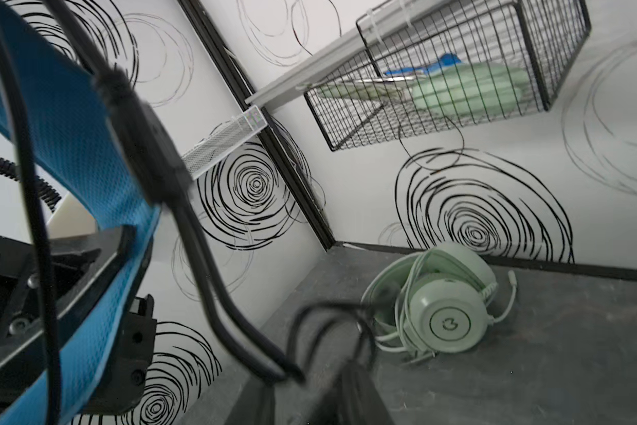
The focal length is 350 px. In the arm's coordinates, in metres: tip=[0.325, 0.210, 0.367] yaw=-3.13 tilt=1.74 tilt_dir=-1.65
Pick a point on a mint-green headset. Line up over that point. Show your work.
Mint-green headset: pixel (446, 315)
Where the gripper would land: below the image
Gap right in the image: about 0.068 m
Gap up in the image: about 0.316 m
Image right, in the arm's axes = (cos(yaw), sin(yaw)) = (cos(-3.13), sin(-3.13)) = (-1.000, -0.012)
Image up, in the arm's axes = (-sin(yaw), cos(yaw)) = (0.012, -1.000)
Move = gap right * image right + gap up * image up = 0.068 * (-1.000, -0.012) + 0.316 * (0.012, -1.000) = (-0.064, -0.317) m
Goal = tip + move = (0.325, 0.210) + (-0.064, -0.317) = (0.261, -0.107) m
Distance to move = sqrt((-0.064)^2 + (-0.317)^2) = 0.323 m
Lined up before the move (within 0.02 m)? 0.323 >= 0.02, so no
